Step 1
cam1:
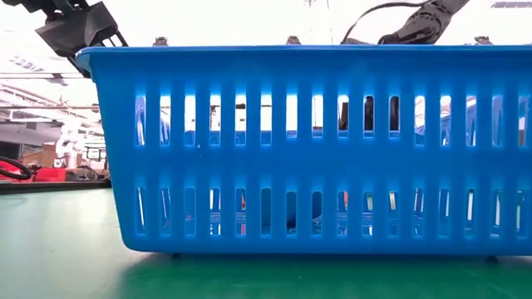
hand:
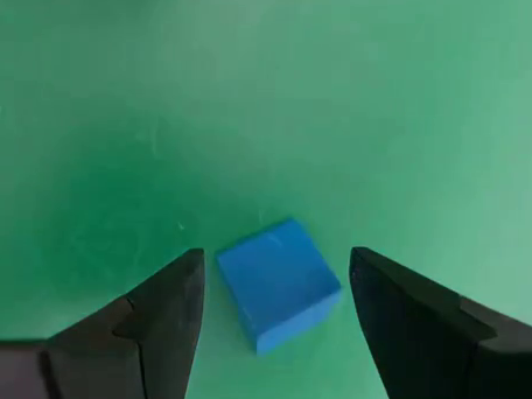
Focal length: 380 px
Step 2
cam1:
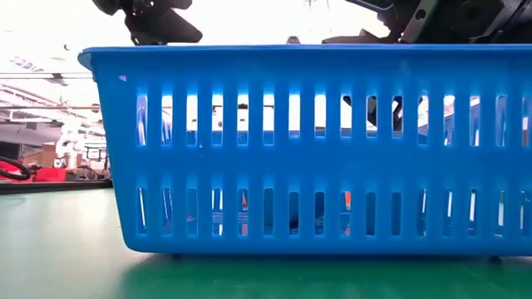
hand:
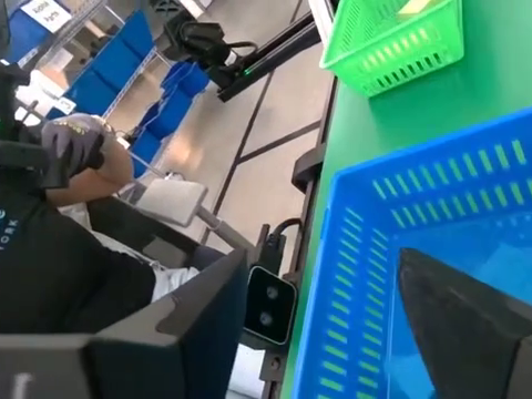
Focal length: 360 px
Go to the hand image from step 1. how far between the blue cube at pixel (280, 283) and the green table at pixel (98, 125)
0.073 m
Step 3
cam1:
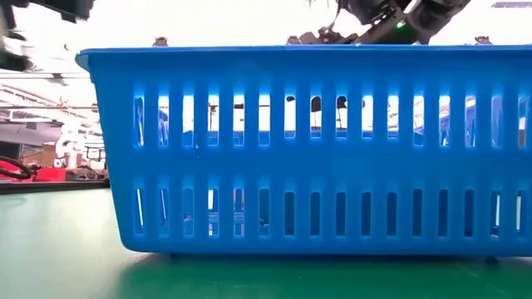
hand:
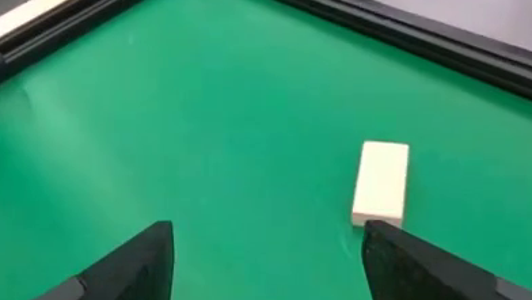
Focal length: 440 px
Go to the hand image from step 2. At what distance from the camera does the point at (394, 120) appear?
0.290 m
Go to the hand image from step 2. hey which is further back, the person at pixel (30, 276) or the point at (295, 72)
the point at (295, 72)
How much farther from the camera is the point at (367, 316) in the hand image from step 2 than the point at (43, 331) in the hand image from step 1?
0.079 m
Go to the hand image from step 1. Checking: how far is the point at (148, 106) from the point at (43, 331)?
0.074 m
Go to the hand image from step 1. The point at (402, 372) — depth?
0.080 m
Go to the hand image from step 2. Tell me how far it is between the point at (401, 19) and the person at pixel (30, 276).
0.591 m
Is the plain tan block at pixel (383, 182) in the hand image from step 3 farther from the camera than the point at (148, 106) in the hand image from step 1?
yes
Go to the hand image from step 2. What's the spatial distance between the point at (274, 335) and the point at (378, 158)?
0.130 m
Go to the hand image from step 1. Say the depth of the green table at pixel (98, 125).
0.106 m
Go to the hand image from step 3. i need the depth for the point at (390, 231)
0.099 m
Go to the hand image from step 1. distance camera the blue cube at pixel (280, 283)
0.120 m
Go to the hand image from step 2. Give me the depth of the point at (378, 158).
0.194 m
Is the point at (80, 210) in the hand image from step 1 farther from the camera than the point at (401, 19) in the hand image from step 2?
no
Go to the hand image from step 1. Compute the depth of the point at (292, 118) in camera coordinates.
0.127 m
